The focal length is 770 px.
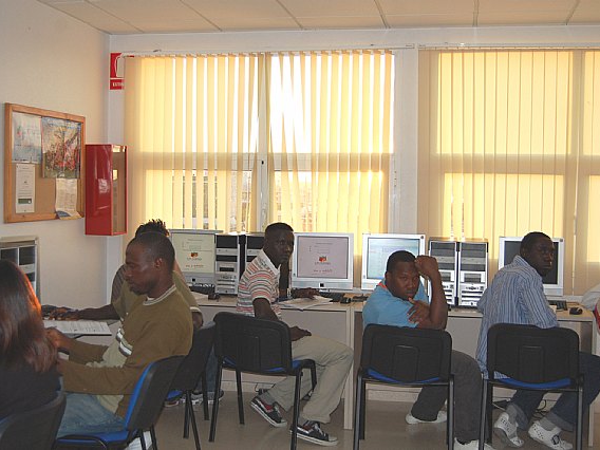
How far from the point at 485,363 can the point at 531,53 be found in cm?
270

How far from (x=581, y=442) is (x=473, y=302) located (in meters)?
1.41

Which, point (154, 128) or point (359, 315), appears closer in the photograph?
point (359, 315)

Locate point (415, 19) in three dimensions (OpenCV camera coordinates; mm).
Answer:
(883, -1569, 5895)

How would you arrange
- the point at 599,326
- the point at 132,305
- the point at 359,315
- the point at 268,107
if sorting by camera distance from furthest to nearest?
the point at 268,107
the point at 359,315
the point at 599,326
the point at 132,305

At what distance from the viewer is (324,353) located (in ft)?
15.6

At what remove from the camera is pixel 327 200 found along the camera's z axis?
6.28 m

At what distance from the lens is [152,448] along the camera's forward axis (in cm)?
404

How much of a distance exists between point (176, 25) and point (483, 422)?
3908 millimetres

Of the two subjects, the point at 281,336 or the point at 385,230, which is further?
the point at 385,230

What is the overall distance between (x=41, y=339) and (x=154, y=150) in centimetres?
423

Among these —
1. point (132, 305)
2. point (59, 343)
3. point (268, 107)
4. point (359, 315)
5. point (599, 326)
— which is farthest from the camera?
point (268, 107)

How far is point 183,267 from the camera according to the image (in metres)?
5.85

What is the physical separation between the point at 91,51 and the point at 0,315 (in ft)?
14.1

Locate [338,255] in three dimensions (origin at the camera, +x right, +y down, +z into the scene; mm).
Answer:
(285, 222, 5702)

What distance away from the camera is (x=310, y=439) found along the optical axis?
15.5 feet

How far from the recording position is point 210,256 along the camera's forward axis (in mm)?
5792

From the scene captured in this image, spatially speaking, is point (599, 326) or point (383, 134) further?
point (383, 134)

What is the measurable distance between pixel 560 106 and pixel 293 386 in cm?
298

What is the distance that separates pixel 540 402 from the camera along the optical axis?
209 inches

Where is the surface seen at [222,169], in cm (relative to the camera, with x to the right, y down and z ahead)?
(-65, -46, 647)

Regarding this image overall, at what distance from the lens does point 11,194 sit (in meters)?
5.13

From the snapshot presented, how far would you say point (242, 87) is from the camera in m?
6.41
